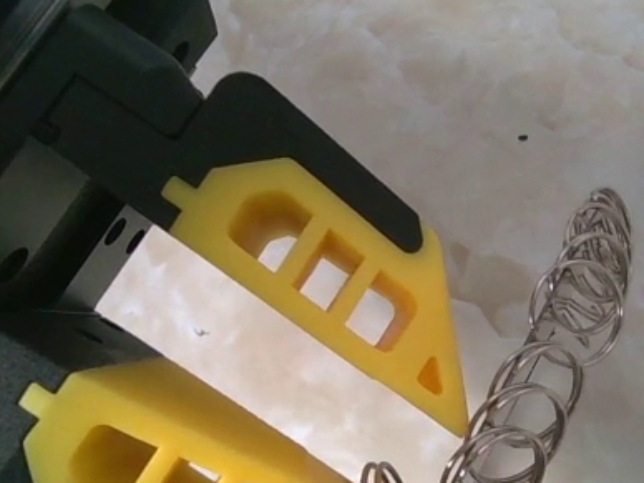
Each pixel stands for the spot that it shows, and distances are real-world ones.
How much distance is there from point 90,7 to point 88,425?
6.0 cm

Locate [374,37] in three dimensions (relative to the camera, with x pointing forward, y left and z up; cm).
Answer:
(34.1, -2.7, 10.4)

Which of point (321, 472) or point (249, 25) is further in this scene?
point (249, 25)

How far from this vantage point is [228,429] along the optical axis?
105mm

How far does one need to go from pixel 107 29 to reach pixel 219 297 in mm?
214

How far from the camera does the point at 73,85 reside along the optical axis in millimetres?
94

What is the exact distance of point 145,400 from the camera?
9.6 cm

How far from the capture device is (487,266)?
25.9cm

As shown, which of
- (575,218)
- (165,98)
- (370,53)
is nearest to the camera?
(165,98)

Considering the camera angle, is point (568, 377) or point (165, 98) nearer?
point (165, 98)

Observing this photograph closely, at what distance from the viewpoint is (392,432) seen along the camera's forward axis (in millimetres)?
242

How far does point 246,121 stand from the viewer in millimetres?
97

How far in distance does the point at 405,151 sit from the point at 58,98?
0.723 ft

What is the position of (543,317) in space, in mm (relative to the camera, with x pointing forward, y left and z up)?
(239, -84, -29)

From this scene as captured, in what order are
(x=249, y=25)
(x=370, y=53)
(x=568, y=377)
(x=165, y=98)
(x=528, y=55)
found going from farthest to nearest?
(x=249, y=25) > (x=370, y=53) > (x=528, y=55) > (x=568, y=377) > (x=165, y=98)

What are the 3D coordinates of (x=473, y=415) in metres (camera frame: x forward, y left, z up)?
(0.232, -0.056, -0.064)

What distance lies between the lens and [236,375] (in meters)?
0.280

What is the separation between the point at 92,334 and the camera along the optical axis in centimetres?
12.4

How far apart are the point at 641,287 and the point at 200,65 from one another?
10.49 inches

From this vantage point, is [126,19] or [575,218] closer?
[126,19]

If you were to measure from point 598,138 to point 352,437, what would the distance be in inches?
6.22

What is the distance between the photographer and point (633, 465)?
206 millimetres

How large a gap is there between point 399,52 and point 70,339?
25.9 cm
